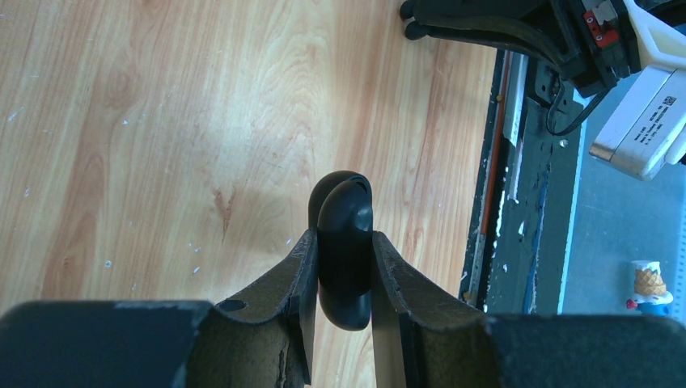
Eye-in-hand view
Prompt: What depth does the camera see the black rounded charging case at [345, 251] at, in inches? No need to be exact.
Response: 5 inches.

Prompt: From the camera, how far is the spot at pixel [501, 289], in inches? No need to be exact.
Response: 13 inches.

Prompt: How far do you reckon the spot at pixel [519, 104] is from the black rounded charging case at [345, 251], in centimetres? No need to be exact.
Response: 28 centimetres.

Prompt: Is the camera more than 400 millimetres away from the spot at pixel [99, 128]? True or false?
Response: False.

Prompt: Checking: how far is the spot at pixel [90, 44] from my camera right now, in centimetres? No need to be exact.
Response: 16 centimetres.

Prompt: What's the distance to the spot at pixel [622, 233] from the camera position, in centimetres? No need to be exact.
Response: 45 centimetres.

